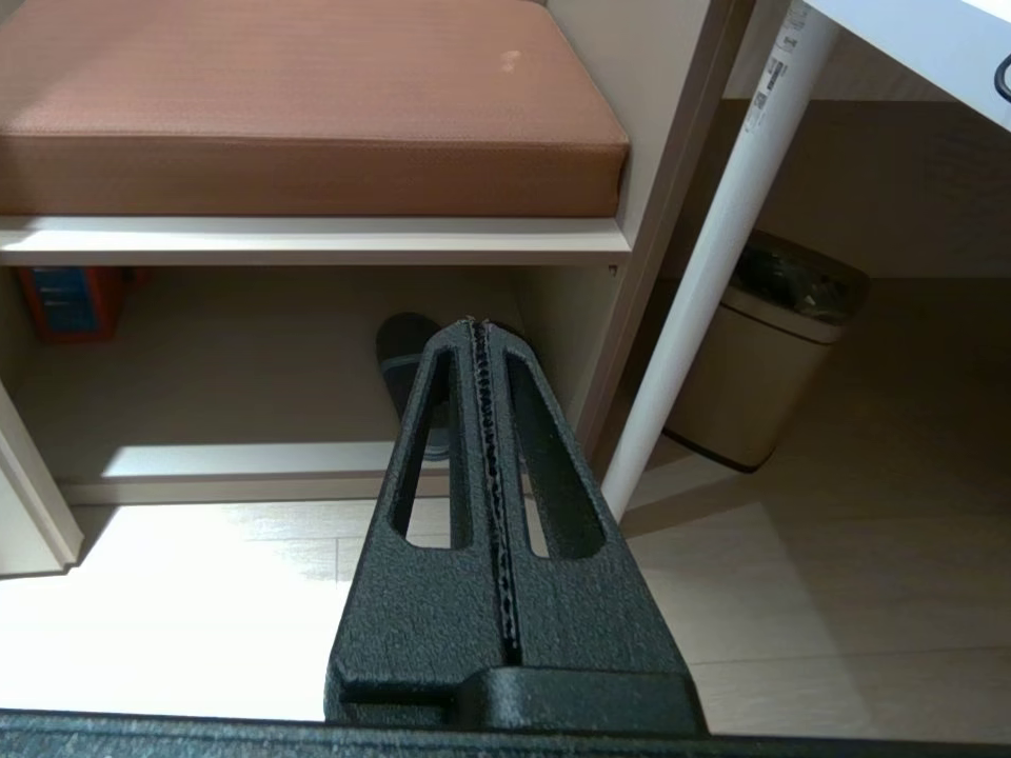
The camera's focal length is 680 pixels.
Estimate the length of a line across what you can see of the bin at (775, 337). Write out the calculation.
Real size ≈ 32.4 cm
Opposite edges: (719, 461), (814, 252)
Size in pixels = √((814 - 719)² + (461 - 252)²) = 230 px
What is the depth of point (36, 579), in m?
0.852
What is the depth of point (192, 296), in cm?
113.1
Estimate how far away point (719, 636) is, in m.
0.835
